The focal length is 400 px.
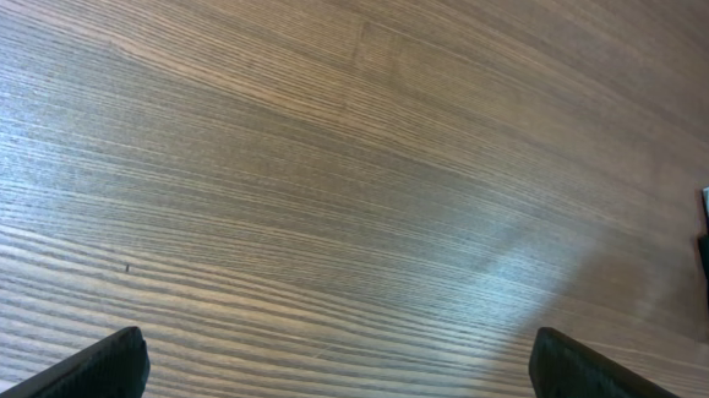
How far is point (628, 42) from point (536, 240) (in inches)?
10.90

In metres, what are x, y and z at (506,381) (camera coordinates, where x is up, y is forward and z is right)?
(-0.157, 0.341, 0.131)

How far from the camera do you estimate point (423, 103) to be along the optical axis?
1.118 ft

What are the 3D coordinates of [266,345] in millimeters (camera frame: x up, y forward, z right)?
(-100, 266, -60)

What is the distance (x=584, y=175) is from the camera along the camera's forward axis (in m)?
0.41

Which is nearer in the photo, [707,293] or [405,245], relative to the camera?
[405,245]

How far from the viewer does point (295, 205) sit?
0.940 feet

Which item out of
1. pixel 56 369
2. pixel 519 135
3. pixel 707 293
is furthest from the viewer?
pixel 707 293

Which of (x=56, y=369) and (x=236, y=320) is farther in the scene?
(x=236, y=320)

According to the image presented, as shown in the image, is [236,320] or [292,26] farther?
[292,26]

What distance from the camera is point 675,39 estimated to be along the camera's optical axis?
500 millimetres

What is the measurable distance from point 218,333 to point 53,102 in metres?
0.18

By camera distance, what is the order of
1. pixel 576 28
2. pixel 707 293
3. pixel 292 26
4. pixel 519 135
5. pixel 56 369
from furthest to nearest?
pixel 707 293 → pixel 576 28 → pixel 519 135 → pixel 292 26 → pixel 56 369

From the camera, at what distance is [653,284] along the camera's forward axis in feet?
1.42

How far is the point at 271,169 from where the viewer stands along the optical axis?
0.28m

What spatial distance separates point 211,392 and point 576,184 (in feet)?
1.23

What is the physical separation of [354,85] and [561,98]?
0.23 meters

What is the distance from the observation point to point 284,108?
0.960 ft

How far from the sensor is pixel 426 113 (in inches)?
13.45

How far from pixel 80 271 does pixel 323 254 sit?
15.4 cm

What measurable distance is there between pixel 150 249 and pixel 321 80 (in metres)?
0.17

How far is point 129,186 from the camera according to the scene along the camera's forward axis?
24.5cm

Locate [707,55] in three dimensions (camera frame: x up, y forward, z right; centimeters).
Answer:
(18.4, 52.3, 45.2)
